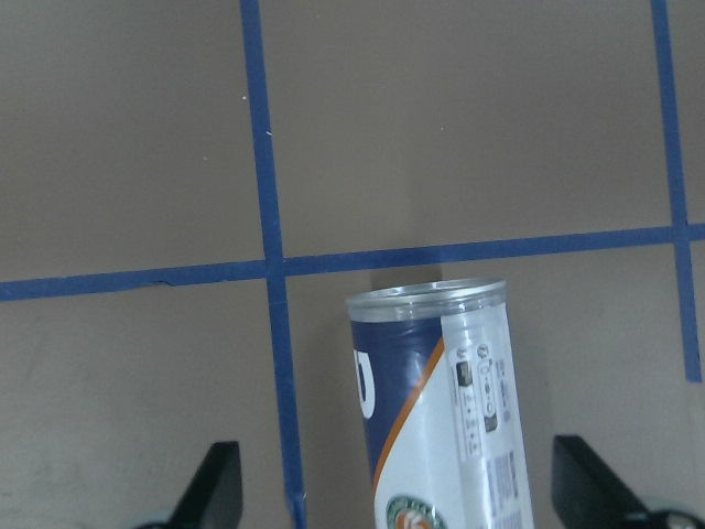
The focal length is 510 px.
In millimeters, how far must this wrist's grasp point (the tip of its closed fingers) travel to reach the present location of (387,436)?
62

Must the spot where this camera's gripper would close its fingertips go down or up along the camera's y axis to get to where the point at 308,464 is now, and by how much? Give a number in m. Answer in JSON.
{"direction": "down", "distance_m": 0.049}

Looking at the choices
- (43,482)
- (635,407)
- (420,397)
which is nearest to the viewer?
(420,397)

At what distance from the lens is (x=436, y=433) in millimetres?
209

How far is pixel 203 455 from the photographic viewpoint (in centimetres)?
26.9

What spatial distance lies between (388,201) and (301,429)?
0.431 feet

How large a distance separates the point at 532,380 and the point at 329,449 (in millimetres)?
118

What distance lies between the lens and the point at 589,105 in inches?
11.44

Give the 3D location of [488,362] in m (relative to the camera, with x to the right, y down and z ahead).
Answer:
(0.056, 0.040, 0.211)

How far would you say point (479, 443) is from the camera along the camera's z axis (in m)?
0.209

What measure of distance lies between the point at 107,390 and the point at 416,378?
6.43 inches

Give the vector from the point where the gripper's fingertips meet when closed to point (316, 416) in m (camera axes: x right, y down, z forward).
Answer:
(-0.032, 0.023, 0.114)

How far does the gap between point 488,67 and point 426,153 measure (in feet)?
0.198

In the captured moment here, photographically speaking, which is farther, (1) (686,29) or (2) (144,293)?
(1) (686,29)

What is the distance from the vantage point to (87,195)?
0.866 feet

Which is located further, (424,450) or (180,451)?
(180,451)

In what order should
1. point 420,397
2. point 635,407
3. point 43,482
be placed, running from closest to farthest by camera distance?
point 420,397
point 43,482
point 635,407

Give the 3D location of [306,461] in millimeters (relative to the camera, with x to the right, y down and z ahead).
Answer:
(-25, 105, 274)

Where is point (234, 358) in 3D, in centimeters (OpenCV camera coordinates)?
(-6.3, 4.9, 27.0)

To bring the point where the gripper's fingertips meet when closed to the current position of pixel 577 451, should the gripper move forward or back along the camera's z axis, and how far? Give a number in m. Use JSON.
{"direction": "back", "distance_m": 0.027}

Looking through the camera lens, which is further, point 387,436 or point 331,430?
point 331,430

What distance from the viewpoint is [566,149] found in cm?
28.9

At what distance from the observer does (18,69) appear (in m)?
0.261

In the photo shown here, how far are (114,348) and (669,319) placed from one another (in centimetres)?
30.8

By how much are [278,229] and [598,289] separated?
0.601ft

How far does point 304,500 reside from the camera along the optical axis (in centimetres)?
27.3

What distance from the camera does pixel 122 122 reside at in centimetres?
26.6
